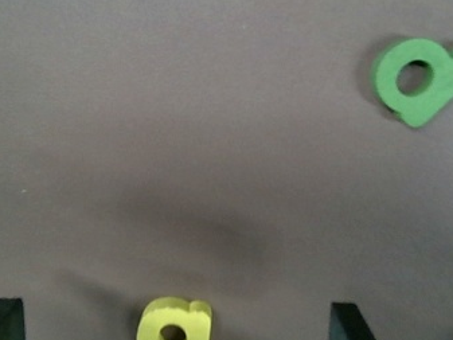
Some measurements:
Would sliding the yellow round-bowled letter located at (175, 335) rightward in the image start closing the horizontal gap to the dark green letter located at (426, 81)?
yes
Suppose someone pokes the dark green letter located at (426, 81) so it slides right in the picture; does it go toward the centre or away from the centre of the frame?
away from the centre
If your eyes travel up the frame, which of the dark green letter located at (426, 81) or the yellow round-bowled letter located at (175, 335) is the final one they meet?
the dark green letter
